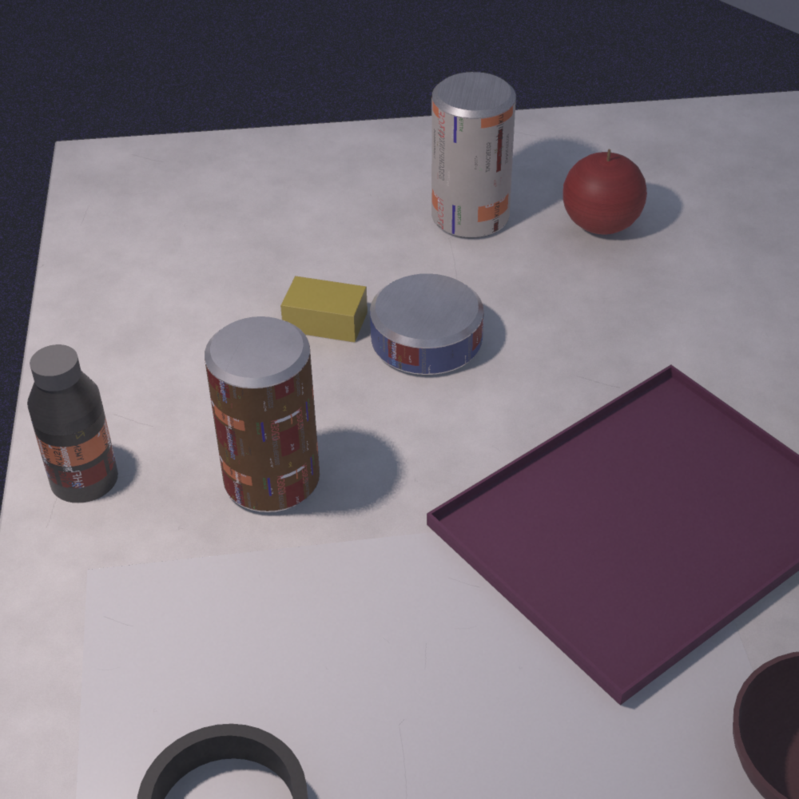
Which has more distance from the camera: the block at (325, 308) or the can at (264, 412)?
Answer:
I'd go with the block.
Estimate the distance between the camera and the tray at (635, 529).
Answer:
I'd say 87.4 cm.
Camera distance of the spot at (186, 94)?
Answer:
303.9 cm from the camera.
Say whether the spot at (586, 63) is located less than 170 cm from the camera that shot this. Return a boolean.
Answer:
false
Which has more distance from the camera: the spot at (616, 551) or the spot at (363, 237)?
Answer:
That would be the spot at (363, 237).
